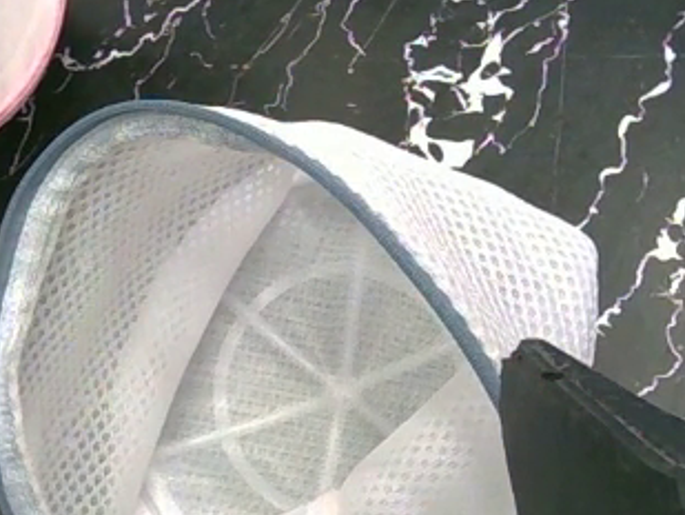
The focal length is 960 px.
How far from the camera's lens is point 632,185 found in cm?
36.2

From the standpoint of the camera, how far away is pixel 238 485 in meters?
0.333

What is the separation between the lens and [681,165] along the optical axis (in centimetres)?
36.2

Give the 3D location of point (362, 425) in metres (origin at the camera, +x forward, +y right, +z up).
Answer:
(0.339, 0.006, -0.058)

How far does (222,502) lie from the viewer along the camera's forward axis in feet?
1.078

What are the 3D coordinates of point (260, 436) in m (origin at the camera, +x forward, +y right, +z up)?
(0.341, -0.030, -0.063)

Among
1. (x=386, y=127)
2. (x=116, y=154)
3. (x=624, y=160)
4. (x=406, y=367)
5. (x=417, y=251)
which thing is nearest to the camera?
(x=417, y=251)

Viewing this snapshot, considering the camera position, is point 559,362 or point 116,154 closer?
point 559,362

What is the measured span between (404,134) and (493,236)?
13.9 cm

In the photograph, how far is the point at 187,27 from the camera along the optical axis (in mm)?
437

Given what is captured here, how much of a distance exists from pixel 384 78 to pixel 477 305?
0.189 meters

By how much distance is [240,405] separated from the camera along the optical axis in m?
0.344

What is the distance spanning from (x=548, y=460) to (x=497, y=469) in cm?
14.3

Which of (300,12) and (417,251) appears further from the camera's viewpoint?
(300,12)

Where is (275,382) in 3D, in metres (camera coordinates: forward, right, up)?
(0.347, -0.025, -0.045)

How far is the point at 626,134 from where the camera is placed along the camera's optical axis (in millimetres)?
372

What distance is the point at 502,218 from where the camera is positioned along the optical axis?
0.867 feet

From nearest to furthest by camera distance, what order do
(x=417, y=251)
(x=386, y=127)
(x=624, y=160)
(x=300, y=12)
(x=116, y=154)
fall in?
(x=417, y=251) → (x=116, y=154) → (x=624, y=160) → (x=386, y=127) → (x=300, y=12)

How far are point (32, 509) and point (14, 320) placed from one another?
49mm

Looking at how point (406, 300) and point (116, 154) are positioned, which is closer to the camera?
point (116, 154)

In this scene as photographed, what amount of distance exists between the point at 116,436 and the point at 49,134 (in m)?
0.180

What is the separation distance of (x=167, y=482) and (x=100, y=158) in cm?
12.5

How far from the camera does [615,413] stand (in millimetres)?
110
